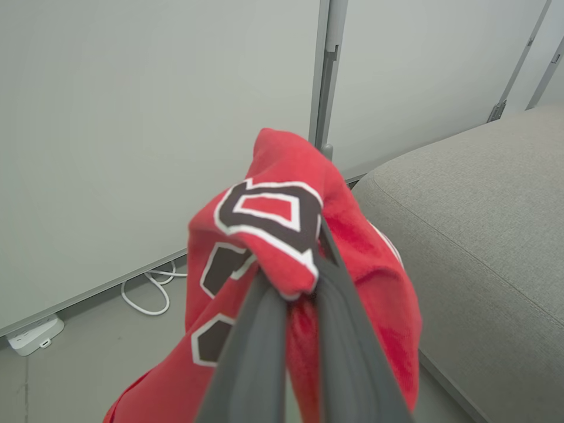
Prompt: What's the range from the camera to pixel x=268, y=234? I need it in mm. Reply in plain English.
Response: Relative to the camera, pixel x=268, y=234 sits at a depth of 76 mm.

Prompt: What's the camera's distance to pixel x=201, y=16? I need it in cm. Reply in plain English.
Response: Measured from the camera, pixel x=201, y=16 is 46.8 cm away.

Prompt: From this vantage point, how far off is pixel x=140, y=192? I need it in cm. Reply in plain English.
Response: Pixel x=140, y=192 sits 59.4 cm from the camera.

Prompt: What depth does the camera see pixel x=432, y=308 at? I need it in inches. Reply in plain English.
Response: From where the picture was taken, pixel x=432, y=308 is about 17.5 in away.

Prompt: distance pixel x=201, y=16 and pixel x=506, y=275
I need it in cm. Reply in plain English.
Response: Pixel x=506, y=275 lies at a distance from pixel x=201, y=16 of about 60.5 cm.

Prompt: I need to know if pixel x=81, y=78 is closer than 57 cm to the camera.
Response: yes

